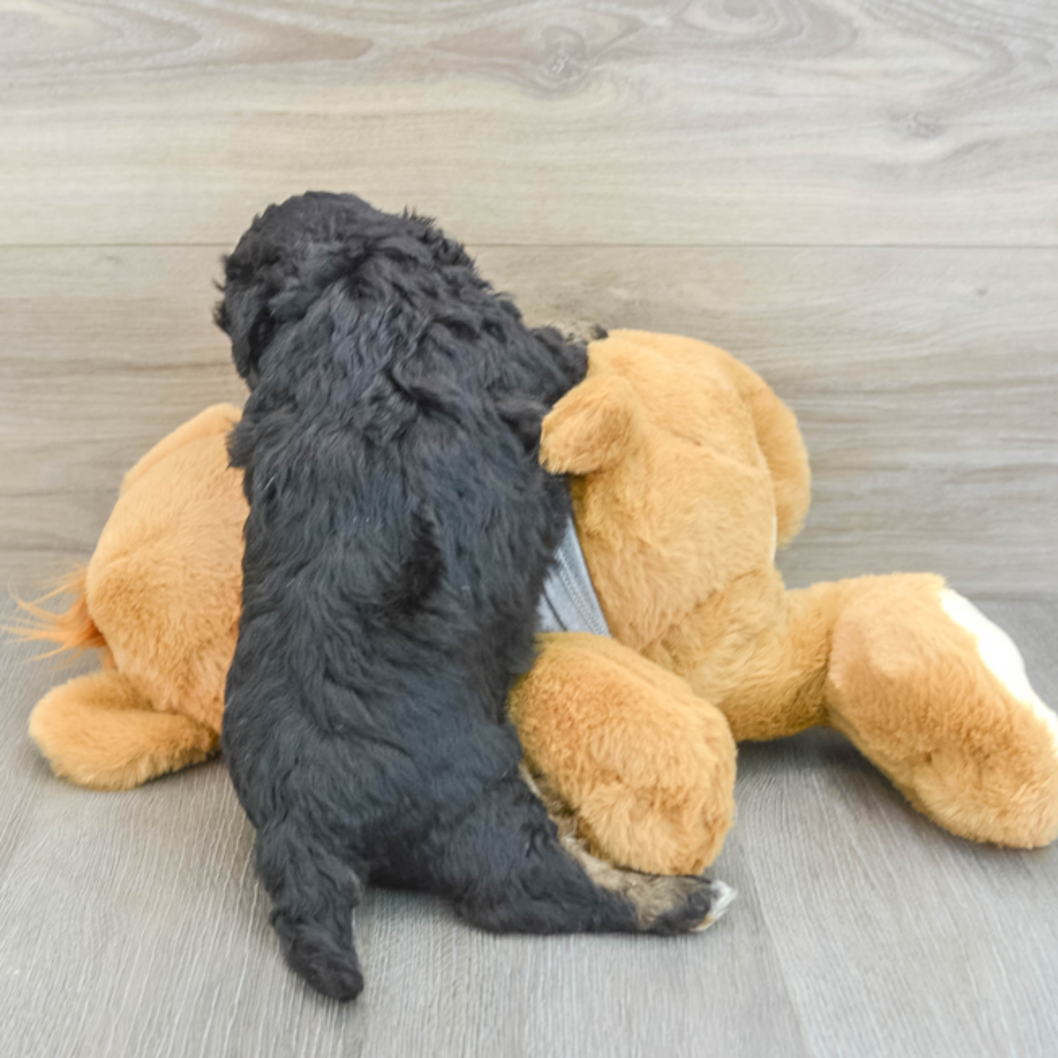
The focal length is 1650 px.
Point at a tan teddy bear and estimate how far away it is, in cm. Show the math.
Pixel: (653, 598)
Endpoints: (38, 614), (1018, 663)
Size in the image = sqrt((1018 - 38)^2 + (663 - 614)^2) = 981 px
Real size ≈ 42.0 cm
Depth = focal length * real size / size in the image = 1650 * 42.0 / 981 = 70.6 cm
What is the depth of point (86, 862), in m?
0.716
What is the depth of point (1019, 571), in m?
0.916
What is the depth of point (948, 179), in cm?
82.4
